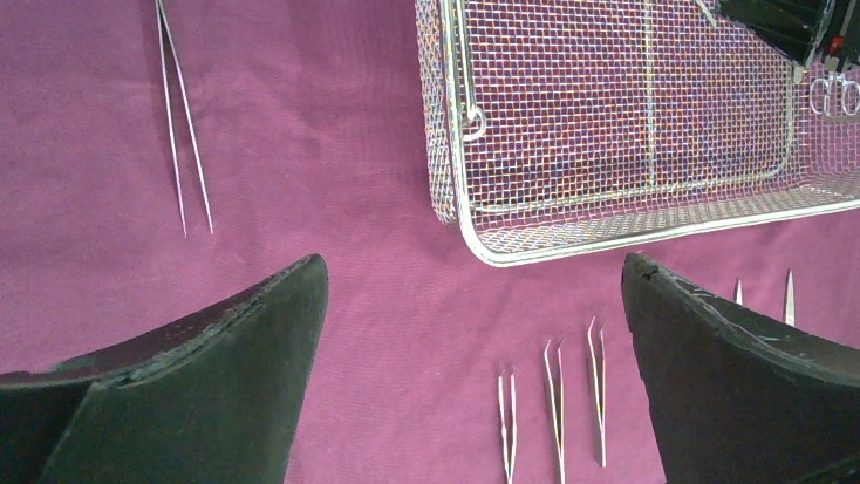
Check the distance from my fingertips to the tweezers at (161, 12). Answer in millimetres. Approximately 212 mm.
